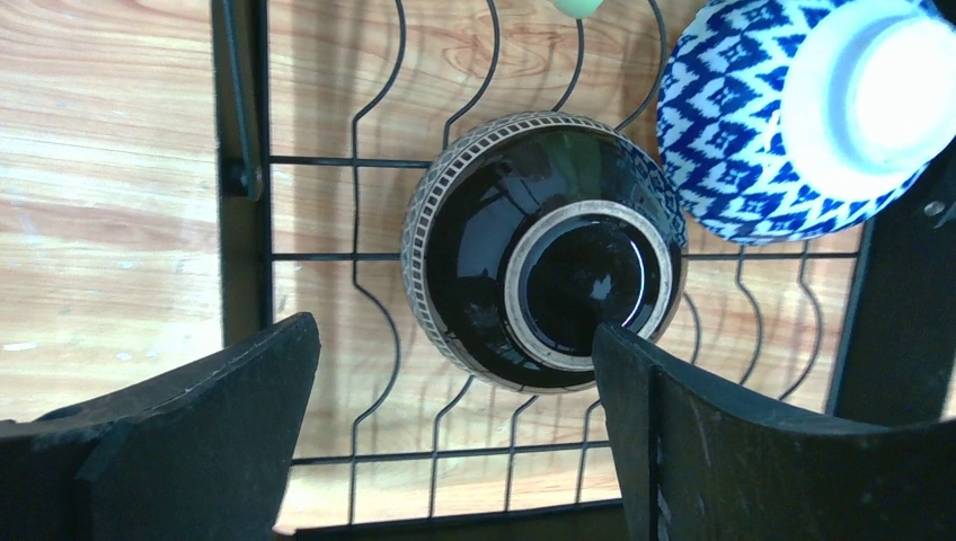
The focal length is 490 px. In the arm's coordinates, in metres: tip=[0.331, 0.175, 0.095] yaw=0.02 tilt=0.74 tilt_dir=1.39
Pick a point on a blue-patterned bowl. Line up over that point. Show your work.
Blue-patterned bowl: at (807, 112)
Where the gripper would land: (451, 322)
Gap right in the picture ≈ 0.125 m
Gap up in the picture ≈ 0.067 m
Picture right, in the arm's axes = (cos(yaw), sin(yaw)) = (cos(0.02), sin(0.02)) = (1.000, 0.020)
Picture up, in the arm's axes = (-sin(yaw), cos(yaw)) = (-0.020, 1.000)
Move = gap right · picture right + gap up · picture up = 0.125 · (1.000, 0.020) + 0.067 · (-0.020, 1.000) = (0.124, 0.070) m
New position = tip + move = (0.331, 0.175) + (0.124, 0.070) = (0.455, 0.245) m
Length of the move = √(0.124² + 0.070²) = 0.142 m
Lined up to begin with (within 0.02 m)? 0.142 ≥ 0.02, so no
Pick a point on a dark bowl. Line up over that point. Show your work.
Dark bowl: at (546, 230)
Where the gripper would land: (451, 322)
Gap right in the picture ≈ 0.028 m
Gap up in the picture ≈ 0.029 m
Picture right, in the arm's axes = (cos(yaw), sin(yaw)) = (cos(0.02), sin(0.02)) = (1.000, 0.020)
Picture up, in the arm's axes = (-sin(yaw), cos(yaw)) = (-0.020, 1.000)
Move = gap right · picture right + gap up · picture up = 0.028 · (1.000, 0.020) + 0.029 · (-0.020, 1.000) = (0.027, 0.030) m
New position = tip + move = (0.331, 0.175) + (0.027, 0.030) = (0.358, 0.205) m
Length of the move = √(0.027² + 0.030²) = 0.040 m
Lined up to begin with (within 0.02 m)? 0.040 ≥ 0.02, so no
